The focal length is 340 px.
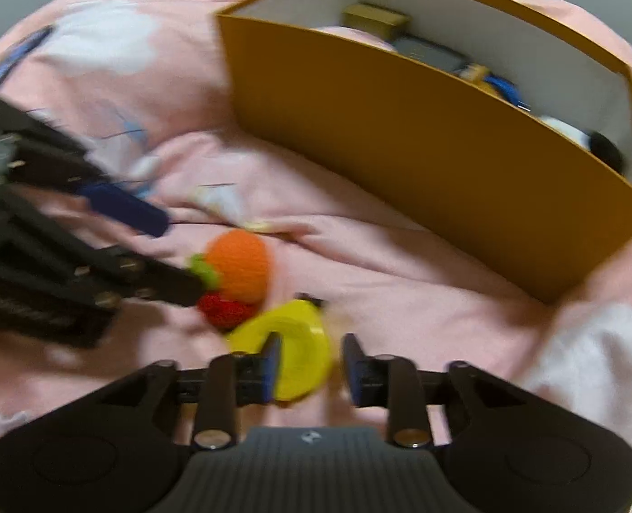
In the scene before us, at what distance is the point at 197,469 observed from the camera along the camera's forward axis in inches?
1.72

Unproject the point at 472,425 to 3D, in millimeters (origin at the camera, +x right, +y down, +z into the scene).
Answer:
(31, 33, 56)

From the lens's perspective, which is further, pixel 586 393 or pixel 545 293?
pixel 545 293

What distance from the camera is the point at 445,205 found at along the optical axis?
19.6 cm

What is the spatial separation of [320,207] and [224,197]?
0.206 feet

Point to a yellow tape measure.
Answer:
(298, 358)

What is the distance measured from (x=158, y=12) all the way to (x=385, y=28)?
214 millimetres

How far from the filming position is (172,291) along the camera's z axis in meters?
0.13

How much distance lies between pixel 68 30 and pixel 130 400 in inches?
11.29

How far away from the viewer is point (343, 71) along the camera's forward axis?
0.17 metres

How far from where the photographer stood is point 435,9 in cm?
26.4

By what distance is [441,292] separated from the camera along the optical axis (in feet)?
0.60

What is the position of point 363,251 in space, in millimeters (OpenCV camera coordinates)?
(28, -3, 200)

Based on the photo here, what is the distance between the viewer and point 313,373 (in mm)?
155

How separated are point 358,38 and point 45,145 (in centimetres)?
25.1

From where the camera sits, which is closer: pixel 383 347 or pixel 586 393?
pixel 586 393

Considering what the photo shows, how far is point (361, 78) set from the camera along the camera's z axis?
0.529ft

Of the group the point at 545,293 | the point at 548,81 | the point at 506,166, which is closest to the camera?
the point at 506,166
